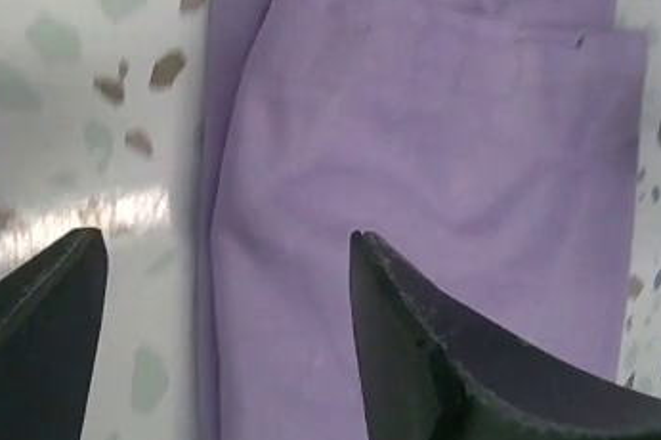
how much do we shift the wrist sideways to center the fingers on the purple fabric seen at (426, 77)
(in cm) right 7
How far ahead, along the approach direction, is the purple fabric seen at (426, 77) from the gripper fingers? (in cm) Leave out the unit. 11
